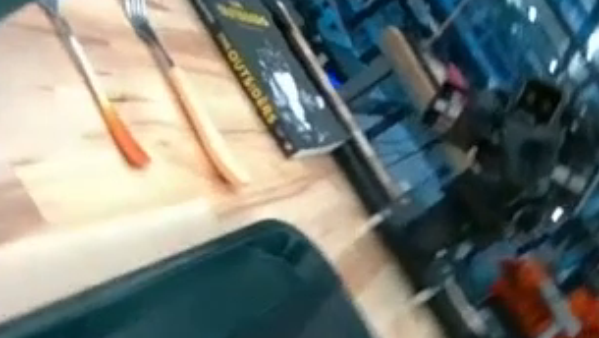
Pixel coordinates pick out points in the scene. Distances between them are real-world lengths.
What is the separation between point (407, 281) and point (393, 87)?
140.7 centimetres

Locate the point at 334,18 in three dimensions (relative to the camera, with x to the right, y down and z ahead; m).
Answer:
(0.261, -1.044, 4.496)

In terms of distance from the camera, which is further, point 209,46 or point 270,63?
point 270,63

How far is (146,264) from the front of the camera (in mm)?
377

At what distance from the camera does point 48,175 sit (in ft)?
1.16

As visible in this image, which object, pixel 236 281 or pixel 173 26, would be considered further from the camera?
pixel 173 26

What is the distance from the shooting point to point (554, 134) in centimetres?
56.9

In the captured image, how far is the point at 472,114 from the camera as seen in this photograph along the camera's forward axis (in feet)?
1.89

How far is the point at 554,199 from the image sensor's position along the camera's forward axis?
22.15 inches

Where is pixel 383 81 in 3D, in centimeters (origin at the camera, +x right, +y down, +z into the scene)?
(28.8, -29.3, 213.4)

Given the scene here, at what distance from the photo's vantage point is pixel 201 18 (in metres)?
0.66

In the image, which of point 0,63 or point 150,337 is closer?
point 150,337

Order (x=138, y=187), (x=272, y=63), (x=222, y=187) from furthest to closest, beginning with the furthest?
(x=272, y=63)
(x=222, y=187)
(x=138, y=187)

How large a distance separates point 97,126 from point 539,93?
0.40 meters

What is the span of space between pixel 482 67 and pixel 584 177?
4227mm

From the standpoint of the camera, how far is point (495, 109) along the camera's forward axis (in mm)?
599

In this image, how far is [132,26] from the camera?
0.53 meters

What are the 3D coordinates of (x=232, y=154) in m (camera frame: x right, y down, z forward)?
(-0.052, -0.012, 0.549)

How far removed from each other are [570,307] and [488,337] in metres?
1.32

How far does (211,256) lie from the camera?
0.40 meters

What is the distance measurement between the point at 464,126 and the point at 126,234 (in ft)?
1.06

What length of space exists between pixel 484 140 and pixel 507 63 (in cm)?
423.9

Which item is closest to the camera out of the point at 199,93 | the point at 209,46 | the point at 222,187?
the point at 222,187
